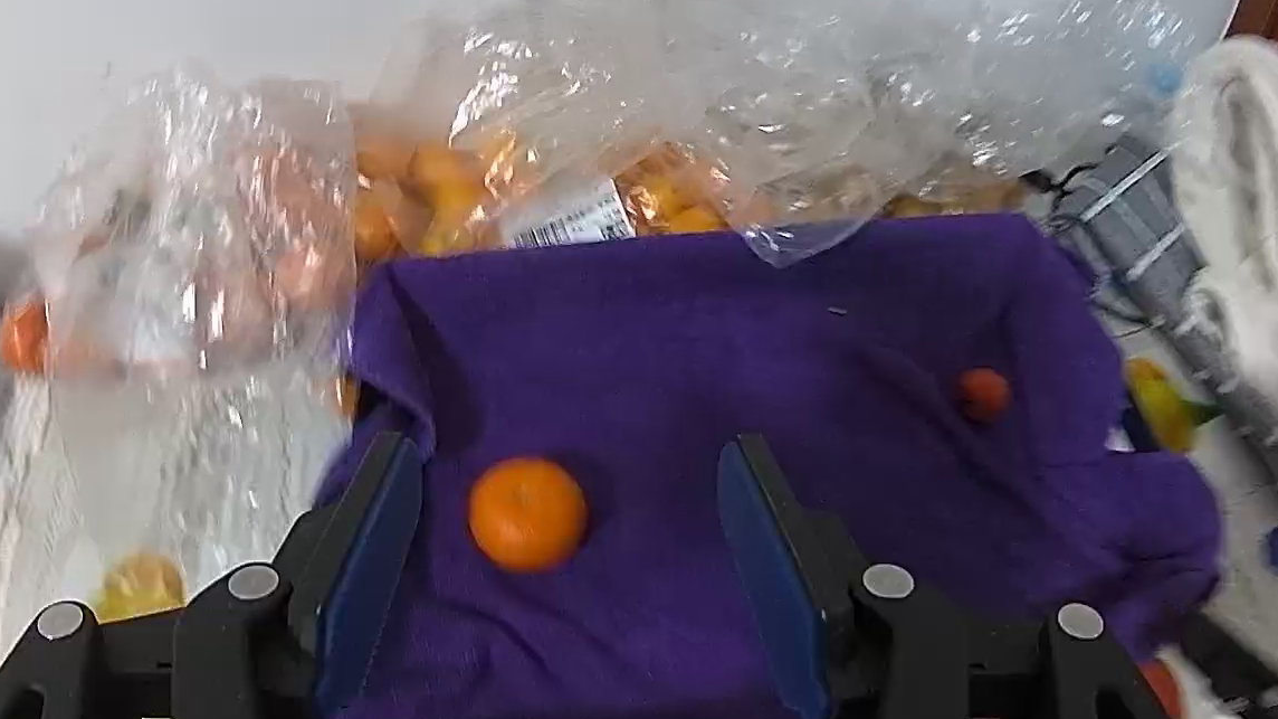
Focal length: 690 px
the orange located at 526,510_width:
4.0 cm
the orange located at 526,510–the purple towel located at 601,675 distance:
6.3 cm
